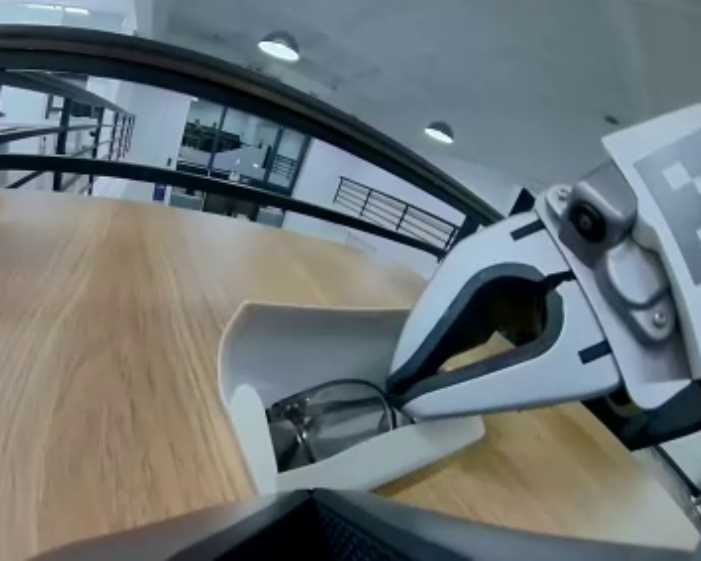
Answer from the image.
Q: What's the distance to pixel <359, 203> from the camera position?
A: 656.5cm or so.
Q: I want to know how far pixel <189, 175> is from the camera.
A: About 56.3cm.
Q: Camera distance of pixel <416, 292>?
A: The camera is 50.5cm from pixel <416, 292>.
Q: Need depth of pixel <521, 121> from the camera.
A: That's 402.6cm.
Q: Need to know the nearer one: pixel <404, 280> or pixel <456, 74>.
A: It looks like pixel <404, 280> is nearer.
